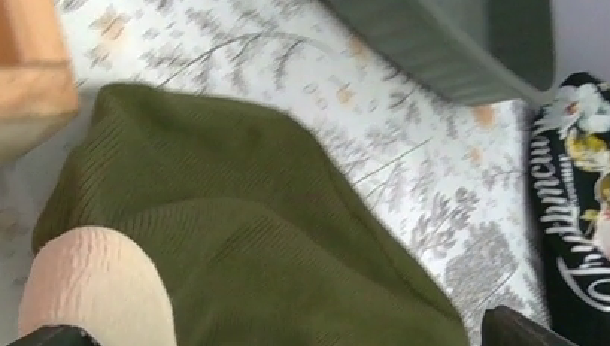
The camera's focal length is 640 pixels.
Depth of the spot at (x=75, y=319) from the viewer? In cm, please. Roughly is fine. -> Roughly 14cm
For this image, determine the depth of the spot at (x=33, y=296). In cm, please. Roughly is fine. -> Roughly 14cm
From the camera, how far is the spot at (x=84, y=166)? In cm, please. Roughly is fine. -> Roughly 22cm
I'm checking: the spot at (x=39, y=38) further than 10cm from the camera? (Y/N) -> Y
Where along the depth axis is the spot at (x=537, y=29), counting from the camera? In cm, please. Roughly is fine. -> Roughly 51cm
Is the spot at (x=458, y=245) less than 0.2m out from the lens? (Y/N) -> N
